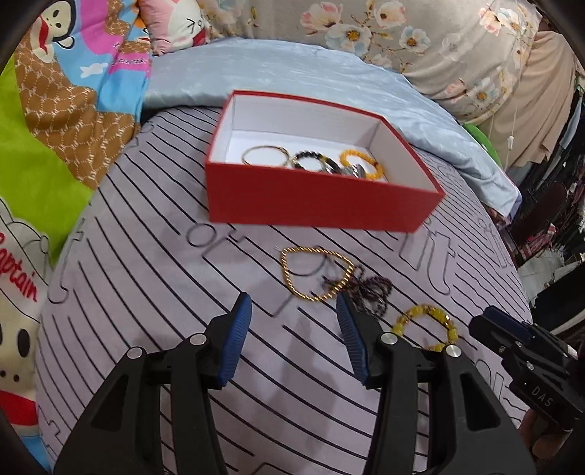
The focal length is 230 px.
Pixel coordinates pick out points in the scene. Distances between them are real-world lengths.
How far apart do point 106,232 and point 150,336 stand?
111 mm

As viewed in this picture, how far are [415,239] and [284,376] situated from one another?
204 mm

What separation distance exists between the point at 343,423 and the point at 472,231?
0.335 meters

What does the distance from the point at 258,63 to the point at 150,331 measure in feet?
2.050

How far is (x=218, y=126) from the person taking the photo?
0.597ft

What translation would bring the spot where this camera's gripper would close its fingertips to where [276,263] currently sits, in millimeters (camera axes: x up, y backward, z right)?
(13, -53, -13)

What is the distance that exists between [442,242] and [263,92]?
0.309 meters

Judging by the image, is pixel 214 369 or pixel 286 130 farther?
pixel 286 130

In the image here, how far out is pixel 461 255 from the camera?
0.794 feet

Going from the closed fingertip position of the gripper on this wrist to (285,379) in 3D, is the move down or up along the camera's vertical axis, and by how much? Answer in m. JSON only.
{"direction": "down", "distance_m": 0.063}

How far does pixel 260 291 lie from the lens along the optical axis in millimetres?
168

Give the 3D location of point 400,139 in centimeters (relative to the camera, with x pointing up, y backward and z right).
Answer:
(13.3, -26.0, 14.7)

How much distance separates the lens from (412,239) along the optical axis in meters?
0.235

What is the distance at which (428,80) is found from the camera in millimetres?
818

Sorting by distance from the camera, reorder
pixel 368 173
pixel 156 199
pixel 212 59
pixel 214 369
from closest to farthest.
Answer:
1. pixel 214 369
2. pixel 156 199
3. pixel 368 173
4. pixel 212 59

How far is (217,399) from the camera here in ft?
0.375

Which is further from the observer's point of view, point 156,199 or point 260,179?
point 156,199

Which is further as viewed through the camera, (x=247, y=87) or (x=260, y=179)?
(x=247, y=87)

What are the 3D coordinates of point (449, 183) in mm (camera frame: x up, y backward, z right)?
(105, -353, 306)

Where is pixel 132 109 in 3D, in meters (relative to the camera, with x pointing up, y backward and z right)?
(0.217, -0.262, -0.270)

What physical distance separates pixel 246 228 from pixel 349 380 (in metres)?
0.154

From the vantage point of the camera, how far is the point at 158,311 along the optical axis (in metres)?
0.138

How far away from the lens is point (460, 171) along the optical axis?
45.2 centimetres

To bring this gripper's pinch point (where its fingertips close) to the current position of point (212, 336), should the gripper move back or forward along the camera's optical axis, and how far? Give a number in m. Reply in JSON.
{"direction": "back", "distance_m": 0.050}

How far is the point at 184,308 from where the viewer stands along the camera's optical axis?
0.145 meters

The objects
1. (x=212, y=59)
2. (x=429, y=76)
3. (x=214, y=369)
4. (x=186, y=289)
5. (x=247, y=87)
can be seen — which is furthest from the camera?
(x=429, y=76)

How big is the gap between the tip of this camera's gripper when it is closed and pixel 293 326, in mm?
41
